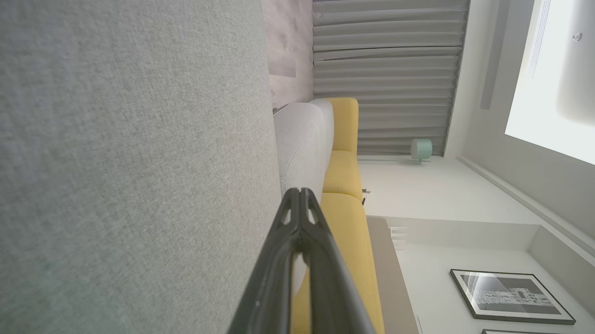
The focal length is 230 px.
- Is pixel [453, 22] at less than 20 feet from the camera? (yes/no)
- Yes
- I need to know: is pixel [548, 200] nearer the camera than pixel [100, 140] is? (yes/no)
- No
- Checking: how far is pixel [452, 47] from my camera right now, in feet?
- 9.9 feet
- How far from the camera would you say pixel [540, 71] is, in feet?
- 7.3 feet
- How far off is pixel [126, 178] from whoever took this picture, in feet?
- 0.4 feet
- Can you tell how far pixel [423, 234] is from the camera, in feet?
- 6.5 feet
